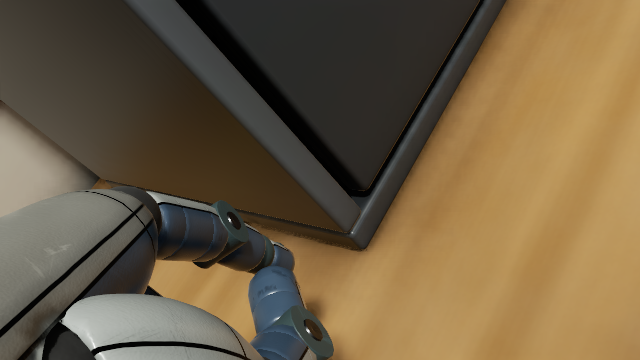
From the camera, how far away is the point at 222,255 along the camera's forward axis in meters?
0.168

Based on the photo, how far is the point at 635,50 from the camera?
25.0cm

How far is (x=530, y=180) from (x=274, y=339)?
0.503 feet

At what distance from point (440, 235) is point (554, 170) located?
56 mm

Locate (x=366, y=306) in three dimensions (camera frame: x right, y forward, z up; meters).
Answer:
(0.021, 0.247, -0.057)

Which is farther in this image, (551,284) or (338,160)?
(338,160)

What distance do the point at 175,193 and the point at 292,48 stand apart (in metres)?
0.191

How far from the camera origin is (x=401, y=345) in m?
0.223

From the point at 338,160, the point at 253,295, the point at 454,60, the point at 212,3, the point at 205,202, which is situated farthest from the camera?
the point at 205,202

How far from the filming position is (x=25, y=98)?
1.260 ft

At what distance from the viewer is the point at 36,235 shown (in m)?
0.088

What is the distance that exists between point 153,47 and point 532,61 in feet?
0.632

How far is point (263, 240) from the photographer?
0.602 ft

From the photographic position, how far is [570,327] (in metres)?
0.189

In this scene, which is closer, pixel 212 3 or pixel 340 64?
pixel 212 3

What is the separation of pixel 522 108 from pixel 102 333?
23.8 cm

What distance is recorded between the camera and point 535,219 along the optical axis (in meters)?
0.224

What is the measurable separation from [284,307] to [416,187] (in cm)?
14.3

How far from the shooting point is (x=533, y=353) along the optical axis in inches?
7.49

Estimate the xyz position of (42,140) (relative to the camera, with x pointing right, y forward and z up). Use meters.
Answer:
(-0.269, 0.531, 0.038)

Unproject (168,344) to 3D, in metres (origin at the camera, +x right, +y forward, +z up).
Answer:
(-0.023, 0.083, -0.025)

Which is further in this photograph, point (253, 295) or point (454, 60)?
point (454, 60)

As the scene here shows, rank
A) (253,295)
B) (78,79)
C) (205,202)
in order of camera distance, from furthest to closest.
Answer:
(205,202) > (78,79) > (253,295)
